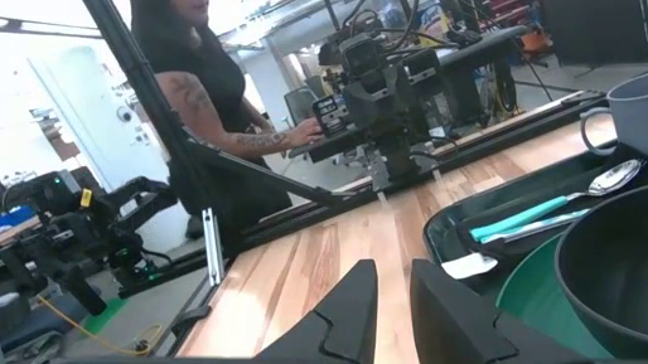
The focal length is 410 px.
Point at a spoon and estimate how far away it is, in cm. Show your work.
Position in the image: (619, 175)
Opposite edges: (476, 240), (642, 166)
Size in the image = sqrt((642 - 476)**2 + (240 - 166)**2) = 182 px
Actual size ~ 19.6 cm
Distance = focal length * actual size / size in the image = 410 * 19.6 / 182 = 44.2 cm
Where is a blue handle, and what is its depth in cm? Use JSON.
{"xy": [541, 209], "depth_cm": 45.8}
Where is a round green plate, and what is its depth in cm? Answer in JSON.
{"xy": [532, 300], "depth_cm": 31.4}
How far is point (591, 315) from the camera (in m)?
0.198
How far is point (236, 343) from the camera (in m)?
0.491
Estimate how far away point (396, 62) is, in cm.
56.6
